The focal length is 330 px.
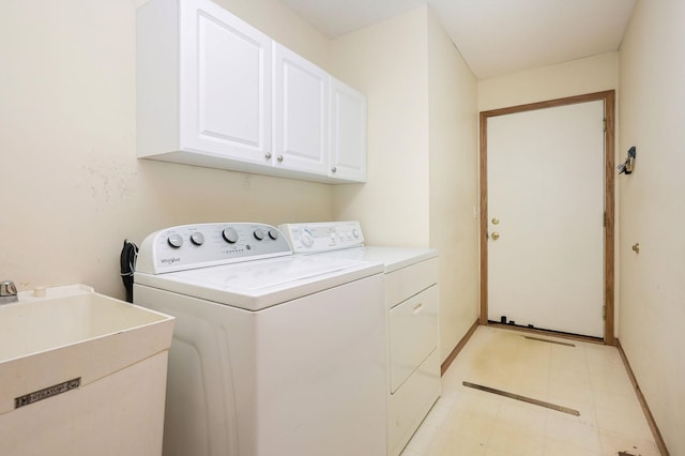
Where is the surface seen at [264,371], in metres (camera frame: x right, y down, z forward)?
(-0.19, 0.35, 0.80)

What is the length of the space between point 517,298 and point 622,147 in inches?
58.8

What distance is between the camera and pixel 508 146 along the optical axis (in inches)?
123

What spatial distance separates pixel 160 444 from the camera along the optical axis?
0.82 metres

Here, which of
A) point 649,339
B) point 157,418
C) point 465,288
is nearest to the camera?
point 157,418

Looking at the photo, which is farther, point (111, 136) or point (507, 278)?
point (507, 278)

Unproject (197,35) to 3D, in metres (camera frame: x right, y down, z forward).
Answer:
(-0.54, -0.71, 1.22)

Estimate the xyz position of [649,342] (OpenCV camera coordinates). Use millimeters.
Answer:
(1598, 594, 1718)

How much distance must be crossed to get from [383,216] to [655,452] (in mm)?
1710

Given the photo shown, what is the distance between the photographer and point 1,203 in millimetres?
1000

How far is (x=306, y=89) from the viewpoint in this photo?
67.4 inches

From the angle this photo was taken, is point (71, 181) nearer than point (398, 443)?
Yes

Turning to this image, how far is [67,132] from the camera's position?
3.72 ft

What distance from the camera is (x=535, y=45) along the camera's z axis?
8.39 ft

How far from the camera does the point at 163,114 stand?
4.01 feet

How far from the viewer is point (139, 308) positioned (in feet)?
3.03

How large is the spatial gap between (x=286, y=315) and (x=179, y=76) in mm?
931

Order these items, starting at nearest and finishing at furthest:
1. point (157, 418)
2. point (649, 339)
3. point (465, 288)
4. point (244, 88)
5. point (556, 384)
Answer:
point (157, 418)
point (244, 88)
point (649, 339)
point (556, 384)
point (465, 288)

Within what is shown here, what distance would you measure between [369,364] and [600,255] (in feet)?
8.55

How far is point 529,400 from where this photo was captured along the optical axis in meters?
1.90

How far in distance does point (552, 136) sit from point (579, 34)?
81cm

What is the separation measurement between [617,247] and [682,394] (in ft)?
5.84

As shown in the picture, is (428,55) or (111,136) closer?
(111,136)
